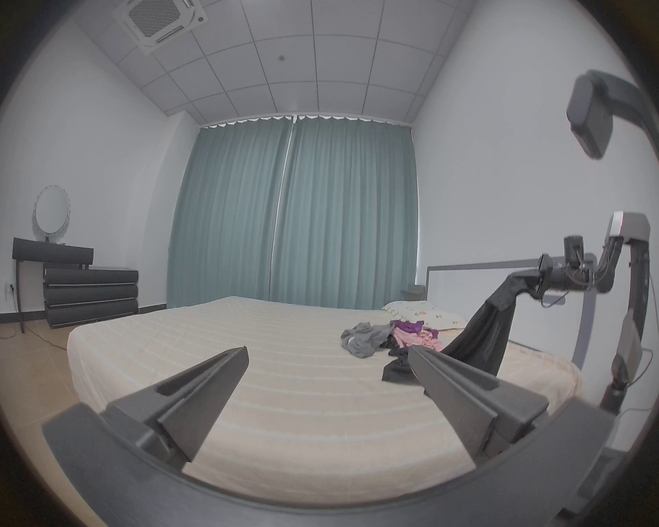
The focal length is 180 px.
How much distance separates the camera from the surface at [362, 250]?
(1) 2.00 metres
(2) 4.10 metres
(1)
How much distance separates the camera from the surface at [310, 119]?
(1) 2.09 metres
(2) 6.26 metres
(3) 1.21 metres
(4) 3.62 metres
(1)
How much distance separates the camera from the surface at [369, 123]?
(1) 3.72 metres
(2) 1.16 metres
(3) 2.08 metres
(3)
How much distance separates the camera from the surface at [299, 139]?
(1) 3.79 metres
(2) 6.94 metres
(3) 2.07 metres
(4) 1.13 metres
(3)
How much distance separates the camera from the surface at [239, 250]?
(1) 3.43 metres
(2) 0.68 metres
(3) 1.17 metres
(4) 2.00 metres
(4)
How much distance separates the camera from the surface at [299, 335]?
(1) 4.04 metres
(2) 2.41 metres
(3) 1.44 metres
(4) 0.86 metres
(4)
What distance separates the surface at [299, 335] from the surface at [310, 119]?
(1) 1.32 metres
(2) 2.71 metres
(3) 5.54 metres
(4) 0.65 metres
(2)
